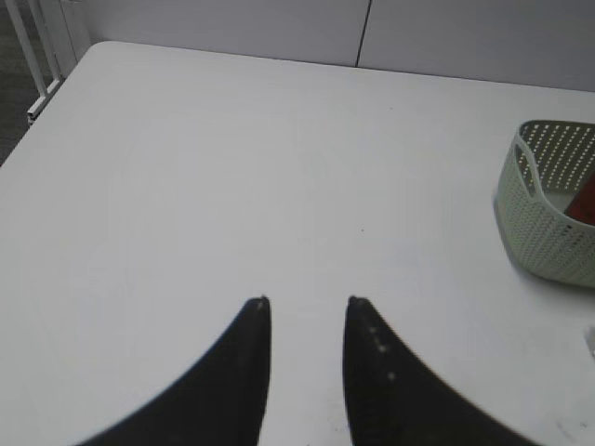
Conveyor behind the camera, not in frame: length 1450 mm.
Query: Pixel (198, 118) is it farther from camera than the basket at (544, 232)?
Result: Yes.
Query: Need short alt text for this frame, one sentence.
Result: Two dark gripper fingers over a mostly bare white tabletop, with a pale perforated basket at the right edge.
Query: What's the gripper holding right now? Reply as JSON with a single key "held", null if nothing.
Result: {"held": null}
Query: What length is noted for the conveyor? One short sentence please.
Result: The conveyor is noted as 1450 mm long.
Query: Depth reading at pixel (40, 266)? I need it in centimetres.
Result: Approx. 39.7 cm.
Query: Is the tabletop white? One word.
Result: Yes
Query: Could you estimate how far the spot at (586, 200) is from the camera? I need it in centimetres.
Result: Approx. 40.2 cm.
